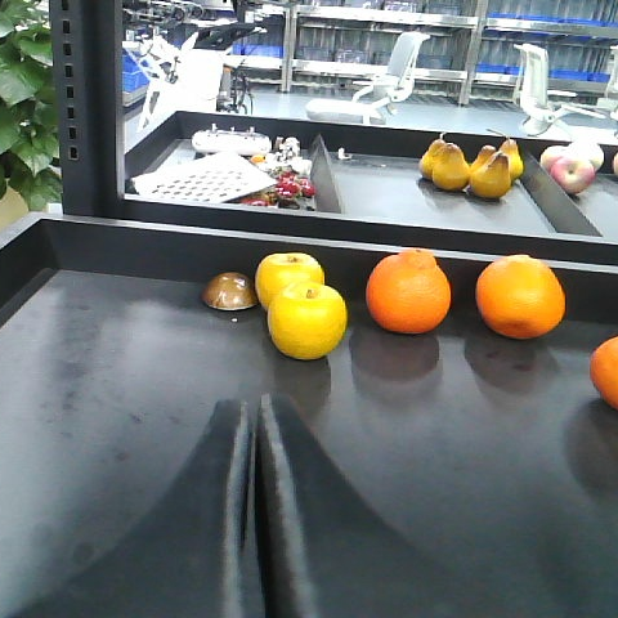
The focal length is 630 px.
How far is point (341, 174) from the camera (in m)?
1.42
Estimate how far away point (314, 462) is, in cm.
9.1
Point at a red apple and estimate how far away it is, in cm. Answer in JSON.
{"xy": [573, 173], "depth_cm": 135.0}
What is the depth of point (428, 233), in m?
0.88
